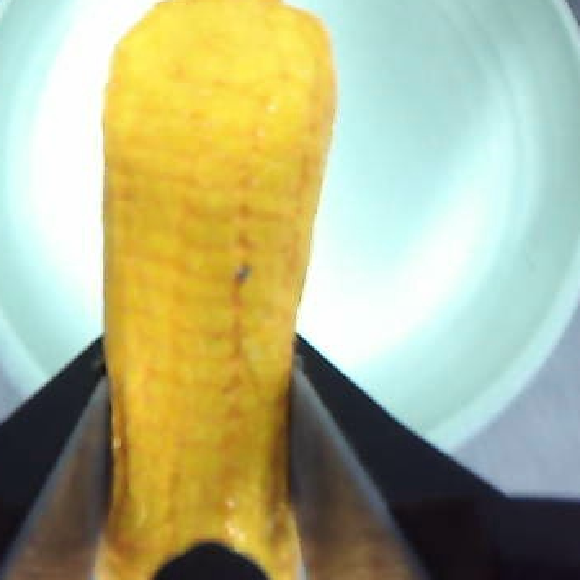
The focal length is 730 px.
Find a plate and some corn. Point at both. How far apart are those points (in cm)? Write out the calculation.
Plate: pixel (459, 218), depth: about 25.2 cm
Corn: pixel (221, 92), depth: about 9.7 cm
Difference in the image plane: about 8.8 cm
Depth difference = 25.2 - 9.7 = 15.5 cm
Total distance = sqrt(difference in the image plane^2 + depth difference^2) = sqrt(8.8^2 + 15.5^2) = 17.8 cm
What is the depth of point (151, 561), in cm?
10.9
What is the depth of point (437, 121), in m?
0.246
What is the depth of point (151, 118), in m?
0.098
